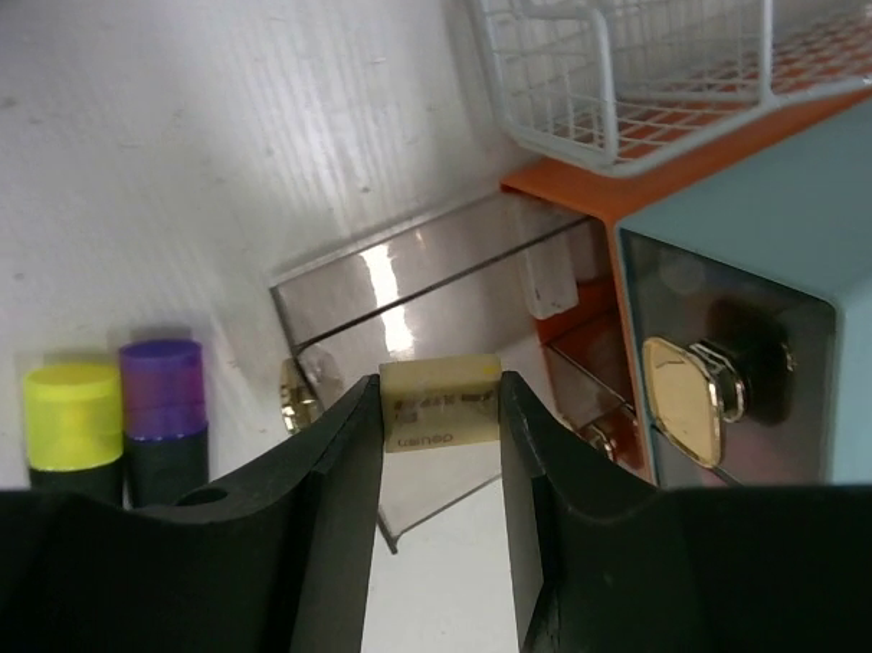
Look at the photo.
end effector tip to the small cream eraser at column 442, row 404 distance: 11 mm.
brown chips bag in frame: No.
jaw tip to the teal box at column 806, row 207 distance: 103 mm.
